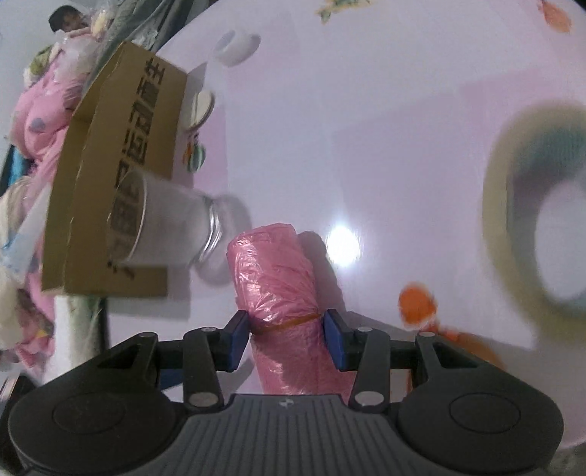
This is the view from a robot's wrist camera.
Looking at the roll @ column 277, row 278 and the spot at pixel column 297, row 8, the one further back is the spot at pixel column 297, row 8.
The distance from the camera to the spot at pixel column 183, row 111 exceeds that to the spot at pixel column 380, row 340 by 23.8 cm.
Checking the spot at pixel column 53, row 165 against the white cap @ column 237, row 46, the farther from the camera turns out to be the spot at pixel column 53, row 165.
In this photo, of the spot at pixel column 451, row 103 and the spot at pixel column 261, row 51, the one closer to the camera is the spot at pixel column 451, row 103.
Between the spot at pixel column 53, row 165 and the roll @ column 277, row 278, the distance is 65.5 cm.
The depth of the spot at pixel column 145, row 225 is 19.0 cm.
